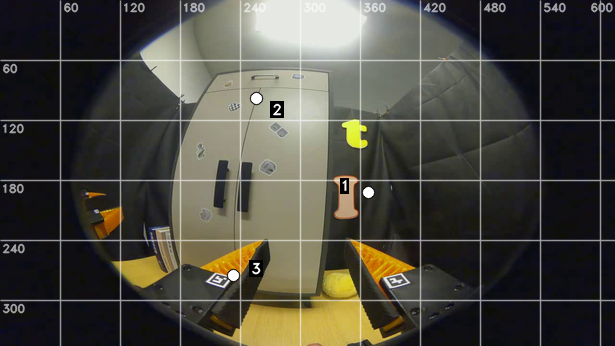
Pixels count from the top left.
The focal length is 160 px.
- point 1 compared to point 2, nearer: point 2
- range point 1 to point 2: 97.8 cm
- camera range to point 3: 7.2 cm
